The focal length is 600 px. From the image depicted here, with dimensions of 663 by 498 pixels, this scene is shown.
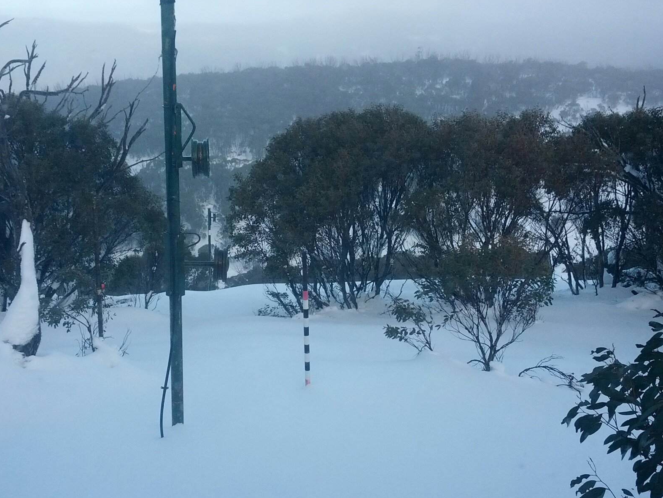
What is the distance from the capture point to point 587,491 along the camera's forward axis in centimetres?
262

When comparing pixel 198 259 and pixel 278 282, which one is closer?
pixel 198 259

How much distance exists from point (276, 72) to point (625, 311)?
34909mm

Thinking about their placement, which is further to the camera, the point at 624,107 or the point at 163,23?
the point at 624,107

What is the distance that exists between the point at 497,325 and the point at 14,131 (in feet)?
38.6

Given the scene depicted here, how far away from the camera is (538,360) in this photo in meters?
9.75

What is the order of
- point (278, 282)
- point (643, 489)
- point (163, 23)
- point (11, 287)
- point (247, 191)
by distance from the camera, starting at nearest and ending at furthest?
point (643, 489), point (163, 23), point (11, 287), point (247, 191), point (278, 282)

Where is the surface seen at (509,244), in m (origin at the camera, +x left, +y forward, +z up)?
(-2.41, 8.33, 0.06)

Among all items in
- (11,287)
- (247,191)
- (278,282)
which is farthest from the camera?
(278,282)

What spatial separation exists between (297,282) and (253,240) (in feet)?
5.70

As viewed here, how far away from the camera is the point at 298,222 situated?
1570 cm

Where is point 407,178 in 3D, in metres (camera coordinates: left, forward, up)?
(-2.06, 16.61, 1.92)

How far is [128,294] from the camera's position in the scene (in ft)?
65.7

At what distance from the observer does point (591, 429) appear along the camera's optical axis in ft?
8.65

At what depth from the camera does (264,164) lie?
16.6 meters

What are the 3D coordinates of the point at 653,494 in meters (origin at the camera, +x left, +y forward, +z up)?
(-1.24, 2.40, -0.95)

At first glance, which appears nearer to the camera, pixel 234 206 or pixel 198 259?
pixel 198 259

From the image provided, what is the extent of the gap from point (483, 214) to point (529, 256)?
22.4ft

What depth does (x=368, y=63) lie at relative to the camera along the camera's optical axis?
48067 mm

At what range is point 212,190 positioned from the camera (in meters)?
24.3

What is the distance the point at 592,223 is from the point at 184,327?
11.3m

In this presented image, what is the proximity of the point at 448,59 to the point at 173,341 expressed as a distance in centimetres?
4500

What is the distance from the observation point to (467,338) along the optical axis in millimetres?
8546
